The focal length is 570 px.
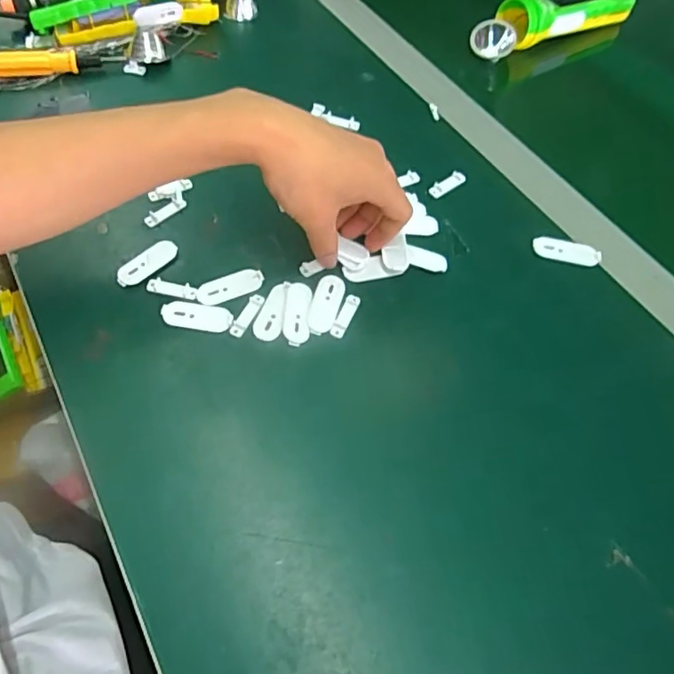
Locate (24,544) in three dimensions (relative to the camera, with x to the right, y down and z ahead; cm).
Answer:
(-24.9, 16.4, 45.4)

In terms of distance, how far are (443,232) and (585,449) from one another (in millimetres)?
190

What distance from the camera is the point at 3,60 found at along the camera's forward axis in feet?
1.652

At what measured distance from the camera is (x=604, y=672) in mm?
324

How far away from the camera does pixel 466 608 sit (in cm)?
33.3

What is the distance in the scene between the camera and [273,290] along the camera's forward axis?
417mm

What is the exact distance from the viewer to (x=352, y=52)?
0.580m

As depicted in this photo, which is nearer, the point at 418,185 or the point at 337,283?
the point at 337,283

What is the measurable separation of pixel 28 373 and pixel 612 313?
2.536ft

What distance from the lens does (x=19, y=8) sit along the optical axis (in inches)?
21.67

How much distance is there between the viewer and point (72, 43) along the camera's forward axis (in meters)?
0.541

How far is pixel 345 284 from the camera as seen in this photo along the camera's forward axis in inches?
16.86

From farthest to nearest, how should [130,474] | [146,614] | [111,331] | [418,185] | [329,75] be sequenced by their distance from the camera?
[329,75], [418,185], [111,331], [130,474], [146,614]

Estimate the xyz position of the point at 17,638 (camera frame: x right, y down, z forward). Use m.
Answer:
(-0.210, 0.197, 0.380)

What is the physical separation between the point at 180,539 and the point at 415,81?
1.527ft

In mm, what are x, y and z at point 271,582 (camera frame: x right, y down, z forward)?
(-37, 133, 326)

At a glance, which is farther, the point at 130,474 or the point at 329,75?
the point at 329,75

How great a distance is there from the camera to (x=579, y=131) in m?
0.646

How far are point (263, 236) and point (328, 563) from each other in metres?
0.241

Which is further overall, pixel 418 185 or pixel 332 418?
pixel 418 185

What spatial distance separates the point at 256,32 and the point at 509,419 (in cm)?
49.3

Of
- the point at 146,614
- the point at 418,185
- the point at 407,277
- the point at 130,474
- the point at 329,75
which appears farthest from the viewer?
the point at 329,75
